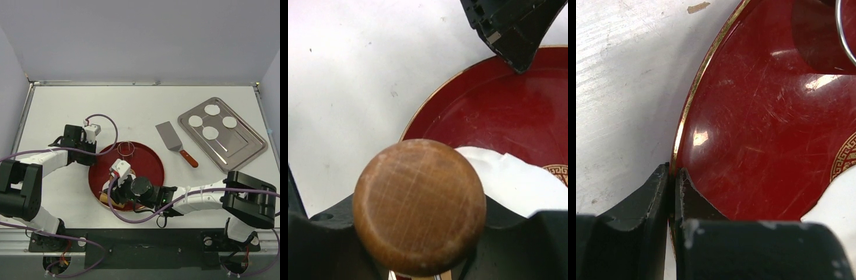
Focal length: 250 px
How far laterally do the gripper fingers have to travel to be aligned with the red plate located at <762, 116>? No need to be exact. 5 cm to the right
How far does the hand need to go straight ahead to be even with the red plate located at <762, 116>? No need to be exact. around 3 cm
